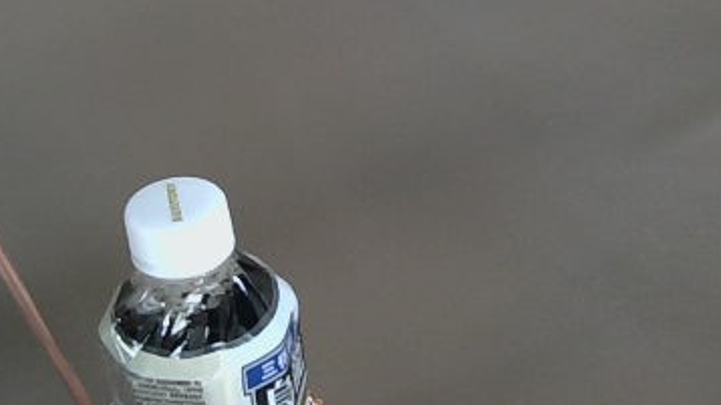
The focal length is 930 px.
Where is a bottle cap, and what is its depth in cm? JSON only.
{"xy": [180, 234], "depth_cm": 25.8}
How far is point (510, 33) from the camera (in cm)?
75.8
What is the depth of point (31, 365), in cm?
55.6
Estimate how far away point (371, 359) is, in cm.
50.8
